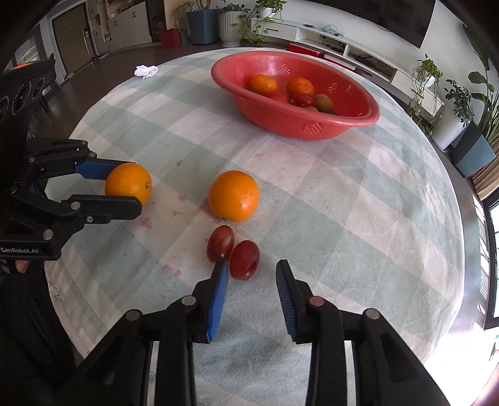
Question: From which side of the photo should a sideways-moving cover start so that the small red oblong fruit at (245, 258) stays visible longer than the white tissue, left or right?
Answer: Left

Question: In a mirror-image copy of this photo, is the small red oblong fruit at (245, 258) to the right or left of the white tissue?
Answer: Left

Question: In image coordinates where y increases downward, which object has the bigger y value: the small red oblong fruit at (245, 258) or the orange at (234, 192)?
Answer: The small red oblong fruit

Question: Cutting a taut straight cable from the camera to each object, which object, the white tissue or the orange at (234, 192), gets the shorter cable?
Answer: The orange

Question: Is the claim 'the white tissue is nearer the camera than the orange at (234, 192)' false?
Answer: Yes

